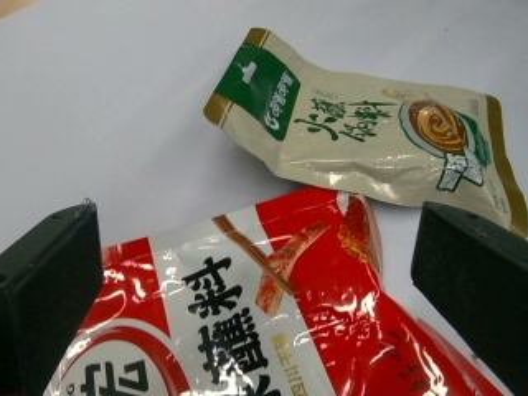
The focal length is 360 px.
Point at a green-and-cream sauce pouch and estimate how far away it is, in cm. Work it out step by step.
Location: (363, 131)
Opposite edges: (217, 86), (514, 175)
Span in the image = sqrt((514 - 217)^2 + (175 - 86)^2) = 310 px
Real span: about 17.5 cm
Depth = focal length * real span / span in the image = 360 * 17.5 / 310 = 20.3 cm
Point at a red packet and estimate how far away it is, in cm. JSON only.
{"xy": [256, 314], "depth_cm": 15.8}
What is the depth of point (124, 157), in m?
0.232
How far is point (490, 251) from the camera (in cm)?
7.0
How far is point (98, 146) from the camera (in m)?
0.239
